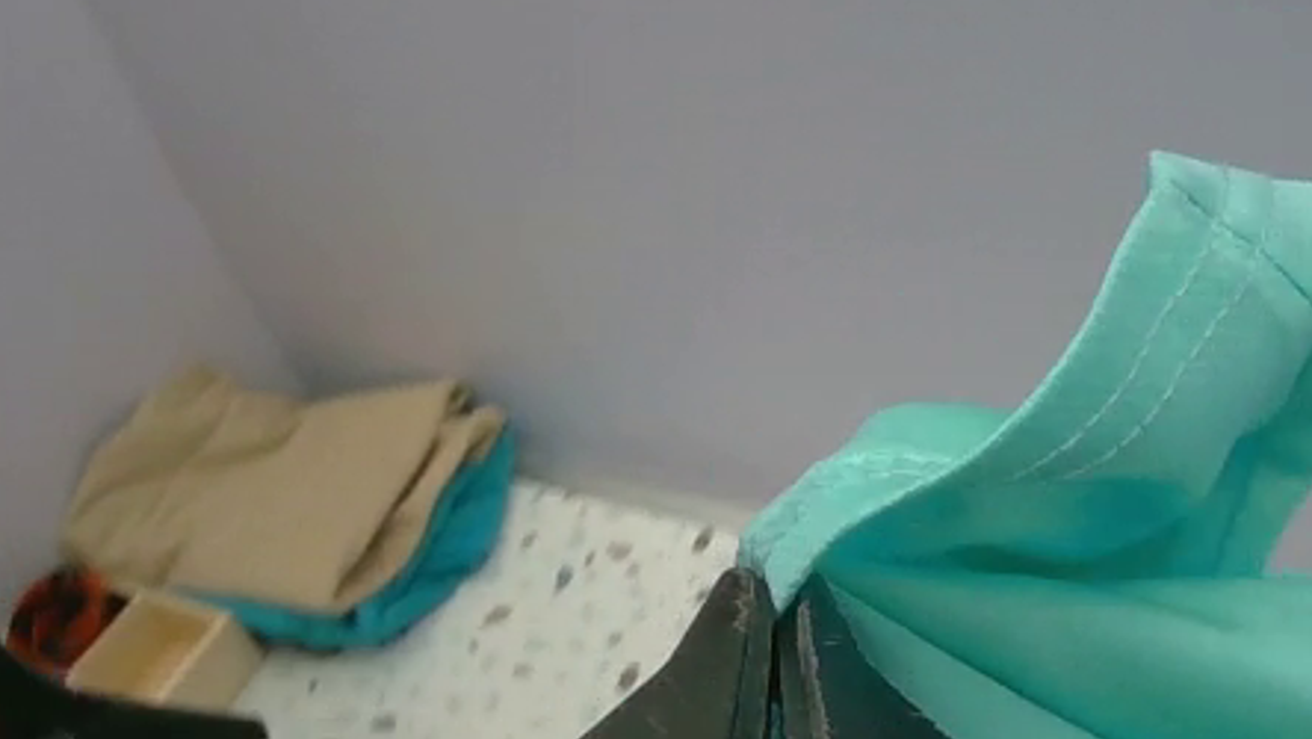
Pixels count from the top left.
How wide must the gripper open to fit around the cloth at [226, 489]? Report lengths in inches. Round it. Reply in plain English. Roughly 10 inches.
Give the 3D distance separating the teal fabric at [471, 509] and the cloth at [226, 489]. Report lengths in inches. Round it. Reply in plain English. approx 7 inches
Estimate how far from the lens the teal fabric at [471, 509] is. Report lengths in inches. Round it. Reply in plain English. It's 34 inches away.
